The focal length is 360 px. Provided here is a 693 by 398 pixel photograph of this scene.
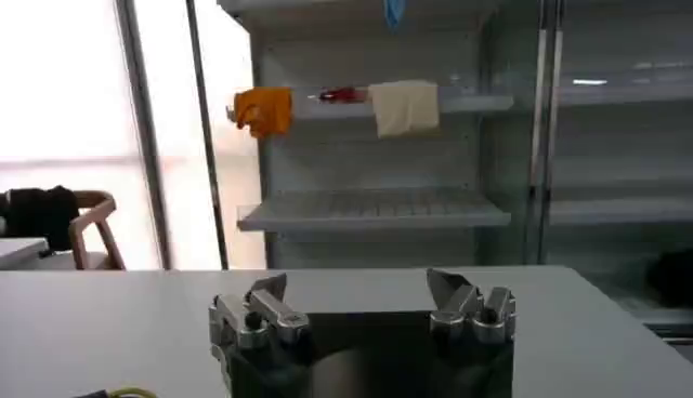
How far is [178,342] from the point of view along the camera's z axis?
457 mm

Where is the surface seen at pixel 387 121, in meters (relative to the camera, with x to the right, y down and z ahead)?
(0.112, -0.259, 1.106)

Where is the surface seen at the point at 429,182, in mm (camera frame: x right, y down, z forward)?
(332, -100, 1512)

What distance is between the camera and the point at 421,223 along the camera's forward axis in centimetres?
116.4

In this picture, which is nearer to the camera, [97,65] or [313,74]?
[313,74]

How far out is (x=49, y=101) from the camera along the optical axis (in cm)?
186.4

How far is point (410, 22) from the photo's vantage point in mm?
1338

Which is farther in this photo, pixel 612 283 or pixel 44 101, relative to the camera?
pixel 44 101

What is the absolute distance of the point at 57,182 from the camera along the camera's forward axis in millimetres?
1975

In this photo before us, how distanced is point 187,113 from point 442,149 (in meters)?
1.255

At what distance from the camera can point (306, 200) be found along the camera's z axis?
1428 millimetres

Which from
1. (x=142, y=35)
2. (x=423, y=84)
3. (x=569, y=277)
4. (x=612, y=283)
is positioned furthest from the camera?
(x=142, y=35)

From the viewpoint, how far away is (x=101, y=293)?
60.0cm

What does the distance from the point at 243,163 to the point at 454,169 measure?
100.7 cm

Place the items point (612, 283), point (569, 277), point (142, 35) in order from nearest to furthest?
point (569, 277) → point (612, 283) → point (142, 35)

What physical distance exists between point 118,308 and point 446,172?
1.248 metres

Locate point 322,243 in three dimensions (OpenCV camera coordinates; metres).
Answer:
(-0.125, 0.167, 1.586)

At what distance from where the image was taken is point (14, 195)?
1662mm

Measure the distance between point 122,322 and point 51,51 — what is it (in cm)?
198.8

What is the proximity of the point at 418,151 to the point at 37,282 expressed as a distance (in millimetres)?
1248

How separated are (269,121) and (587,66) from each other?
1.179 metres

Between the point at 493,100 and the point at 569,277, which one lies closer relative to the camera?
the point at 569,277

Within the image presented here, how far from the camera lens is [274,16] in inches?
49.12
